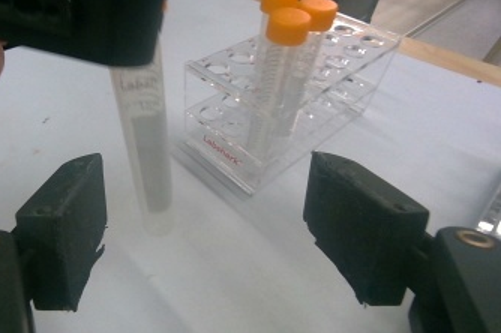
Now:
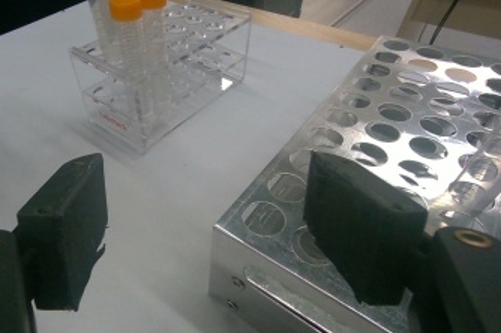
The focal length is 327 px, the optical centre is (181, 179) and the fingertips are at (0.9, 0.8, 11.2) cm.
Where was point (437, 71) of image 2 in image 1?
out of view
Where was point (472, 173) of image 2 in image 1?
out of view
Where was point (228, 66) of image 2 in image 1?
[357, 99]
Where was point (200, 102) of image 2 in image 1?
[319, 138]
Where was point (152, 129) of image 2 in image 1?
[266, 168]
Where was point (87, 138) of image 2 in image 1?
[185, 165]
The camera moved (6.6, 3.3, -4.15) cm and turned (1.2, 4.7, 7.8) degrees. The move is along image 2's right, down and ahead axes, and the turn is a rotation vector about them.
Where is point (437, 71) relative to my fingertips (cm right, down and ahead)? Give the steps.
Same point in image 1: out of view, so can't triangulate
Depth by eye ≈ 22.6 cm
Right of the camera ≈ 17.9 cm
Down from the camera ≈ -7.6 cm
From the fingertips = (right, down, depth) − fingertips = (17.9, -7.6, 22.6) − (0.9, 0.8, 11.2) = (17.0, -8.4, 11.4) cm
Between the fingers? no
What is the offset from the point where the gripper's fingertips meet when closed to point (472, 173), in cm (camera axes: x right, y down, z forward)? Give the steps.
Same point in image 1: out of view, so can't triangulate
Depth by eye ≈ 16.0 cm
Right of the camera ≈ 14.4 cm
Down from the camera ≈ -0.3 cm
From the fingertips = (right, down, depth) − fingertips = (14.4, -0.3, 16.0) − (0.9, 0.8, 11.2) = (13.5, -1.1, 4.8) cm
Between the fingers? no
